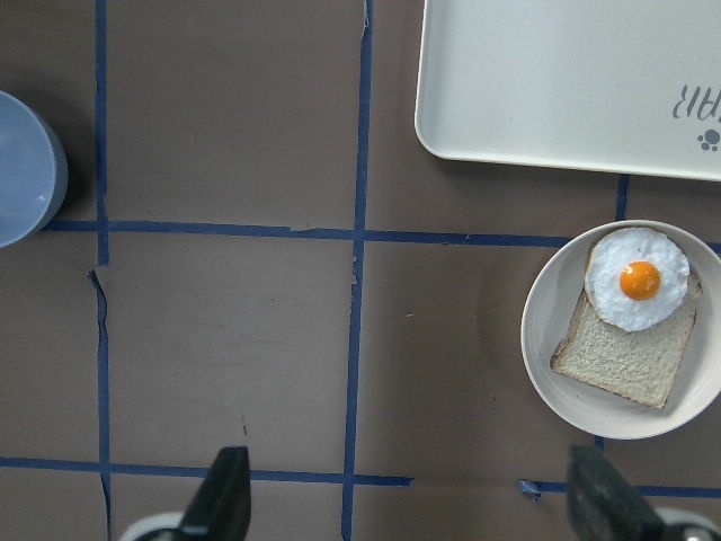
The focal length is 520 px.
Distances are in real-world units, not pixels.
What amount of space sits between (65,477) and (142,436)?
0.292 feet

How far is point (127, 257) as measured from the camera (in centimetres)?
49.1

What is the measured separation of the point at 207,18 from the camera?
0.47m

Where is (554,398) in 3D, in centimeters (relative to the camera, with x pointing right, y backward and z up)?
(17.5, -47.7, -11.5)

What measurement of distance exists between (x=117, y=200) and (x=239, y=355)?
0.18 metres

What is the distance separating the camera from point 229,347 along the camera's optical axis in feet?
1.64

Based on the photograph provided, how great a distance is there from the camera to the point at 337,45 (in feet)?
1.54

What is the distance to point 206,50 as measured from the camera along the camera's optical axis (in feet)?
1.55

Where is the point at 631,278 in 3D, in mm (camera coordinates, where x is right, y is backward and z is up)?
(232, -453, -5)

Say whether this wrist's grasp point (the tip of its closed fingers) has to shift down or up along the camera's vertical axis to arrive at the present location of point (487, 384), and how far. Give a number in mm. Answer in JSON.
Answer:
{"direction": "down", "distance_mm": 50}

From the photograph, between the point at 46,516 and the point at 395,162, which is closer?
the point at 395,162

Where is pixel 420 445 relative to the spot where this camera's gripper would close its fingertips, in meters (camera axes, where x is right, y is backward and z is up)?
(0.043, -0.346, -0.110)

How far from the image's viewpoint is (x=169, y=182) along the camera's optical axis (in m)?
0.48

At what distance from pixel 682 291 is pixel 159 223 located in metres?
0.48

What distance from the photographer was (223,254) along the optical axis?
0.49 meters

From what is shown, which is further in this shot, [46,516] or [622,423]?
[46,516]

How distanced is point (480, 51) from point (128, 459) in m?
0.51

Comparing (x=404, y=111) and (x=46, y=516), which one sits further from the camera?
(x=46, y=516)

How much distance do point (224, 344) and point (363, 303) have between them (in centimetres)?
13.8

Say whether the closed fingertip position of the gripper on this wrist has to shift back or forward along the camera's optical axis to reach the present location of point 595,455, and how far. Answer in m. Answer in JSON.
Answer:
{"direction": "back", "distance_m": 0.025}

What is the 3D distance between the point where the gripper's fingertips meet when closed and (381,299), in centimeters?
33.4

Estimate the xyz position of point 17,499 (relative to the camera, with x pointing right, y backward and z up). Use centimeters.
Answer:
(-34.4, -51.6, -22.6)

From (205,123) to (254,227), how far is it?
0.10m

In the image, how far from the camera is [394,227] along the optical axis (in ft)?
1.59

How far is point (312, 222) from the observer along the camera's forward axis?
487 mm
